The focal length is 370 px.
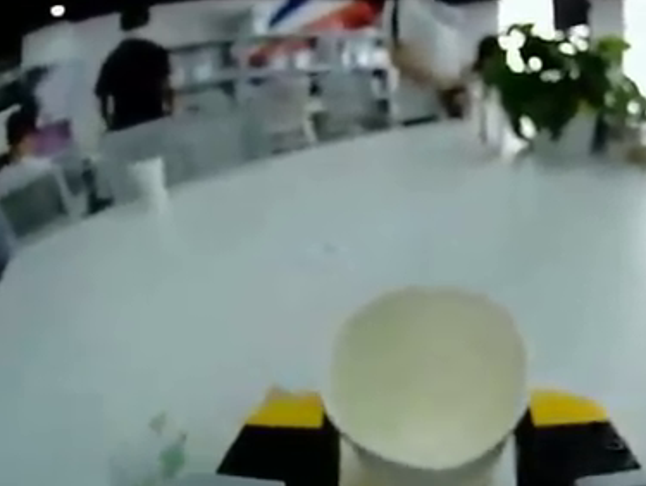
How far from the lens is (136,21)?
5.659ft

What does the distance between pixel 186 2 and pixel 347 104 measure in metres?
3.287

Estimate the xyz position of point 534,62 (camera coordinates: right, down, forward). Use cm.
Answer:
(37.7, -34.4, 54.2)

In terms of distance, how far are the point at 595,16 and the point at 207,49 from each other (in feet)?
17.698

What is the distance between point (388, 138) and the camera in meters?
1.007

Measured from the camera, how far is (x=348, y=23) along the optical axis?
200.36 inches

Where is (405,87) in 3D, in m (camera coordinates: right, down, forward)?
(0.309, -0.628, 1.358)

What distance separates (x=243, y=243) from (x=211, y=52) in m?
4.812

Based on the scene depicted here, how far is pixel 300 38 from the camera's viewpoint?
4.845 meters

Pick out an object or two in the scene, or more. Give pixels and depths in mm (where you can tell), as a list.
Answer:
- small cup [149,180]: 649 mm
- white table [345,247]: 397 mm
- white paper cup [426,392]
- potted plant [550,83]: 540 mm

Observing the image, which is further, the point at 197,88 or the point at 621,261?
the point at 197,88

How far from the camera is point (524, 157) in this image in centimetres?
67.5

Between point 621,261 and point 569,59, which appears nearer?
point 621,261

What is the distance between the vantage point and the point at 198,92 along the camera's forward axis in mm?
4364

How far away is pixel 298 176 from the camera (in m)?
0.721

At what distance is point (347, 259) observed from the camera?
37.4 centimetres

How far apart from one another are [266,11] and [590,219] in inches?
211.17

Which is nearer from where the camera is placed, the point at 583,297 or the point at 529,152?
the point at 583,297
